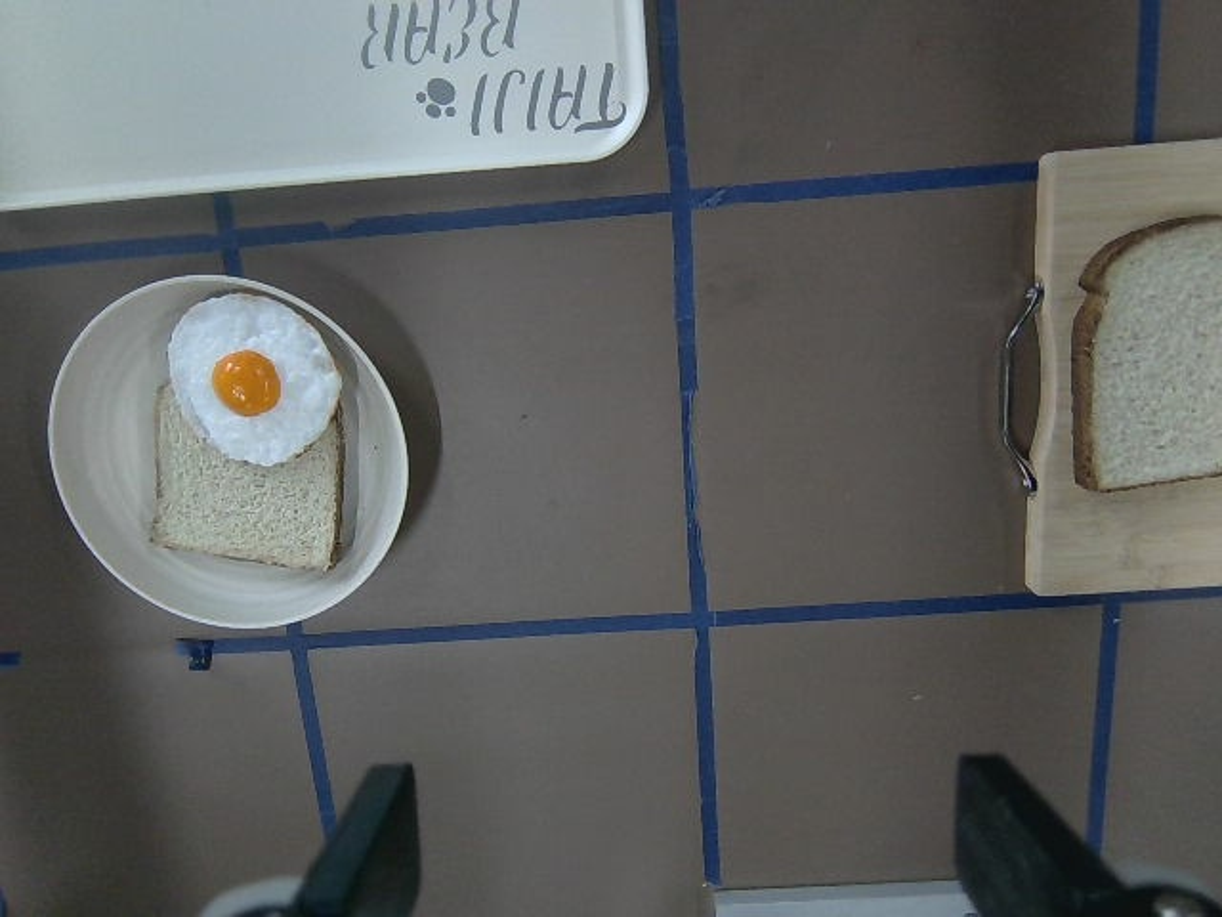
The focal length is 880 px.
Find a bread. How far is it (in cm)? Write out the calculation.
Position in the image: (1148, 323)
Opposite edges: (1146, 228), (1146, 484)
Span in pixels = 484 − 228 = 256 px
True span ≈ 13.3 cm
Distance from the camera = focal length × true span / span in pixels = 880 × 13.3 / 256 = 45.7 cm
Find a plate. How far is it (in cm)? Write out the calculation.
Position in the image: (100, 428)
Opposite edges: (94, 318), (360, 584)
Span in pixels = √((360 − 94)² + (584 − 318)²) = 376 px
True span ≈ 20.0 cm
Distance from the camera = focal length × true span / span in pixels = 880 × 20.0 / 376 = 46.8 cm
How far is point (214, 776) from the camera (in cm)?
56.4
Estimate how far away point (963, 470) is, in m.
0.497
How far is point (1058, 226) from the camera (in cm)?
44.9
